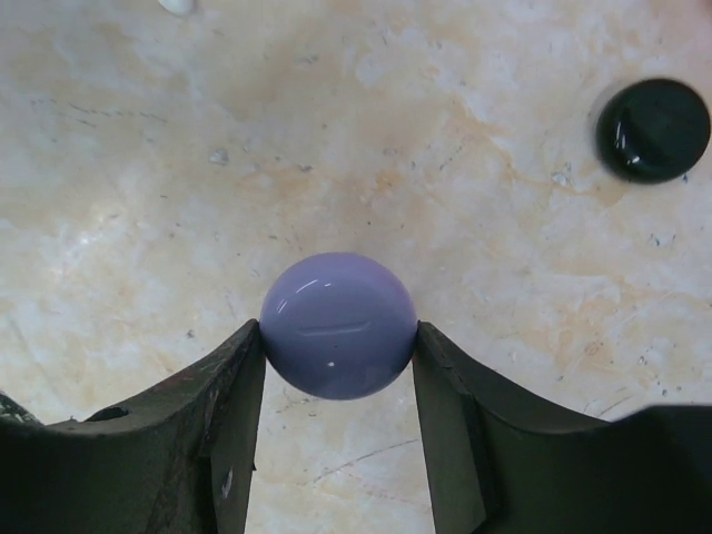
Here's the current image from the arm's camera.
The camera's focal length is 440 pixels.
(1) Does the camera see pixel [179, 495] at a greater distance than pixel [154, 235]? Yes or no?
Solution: no
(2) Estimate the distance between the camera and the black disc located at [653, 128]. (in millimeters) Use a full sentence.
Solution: From where the picture was taken, the black disc located at [653, 128] is about 198 mm away.
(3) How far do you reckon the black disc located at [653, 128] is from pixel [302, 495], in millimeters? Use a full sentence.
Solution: The estimated distance from pixel [302, 495] to the black disc located at [653, 128] is 246 mm.
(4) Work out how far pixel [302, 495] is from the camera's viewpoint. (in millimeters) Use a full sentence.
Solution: Judging by eye, pixel [302, 495] is 223 mm from the camera.
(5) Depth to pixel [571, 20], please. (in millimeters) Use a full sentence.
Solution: The depth of pixel [571, 20] is 213 mm.
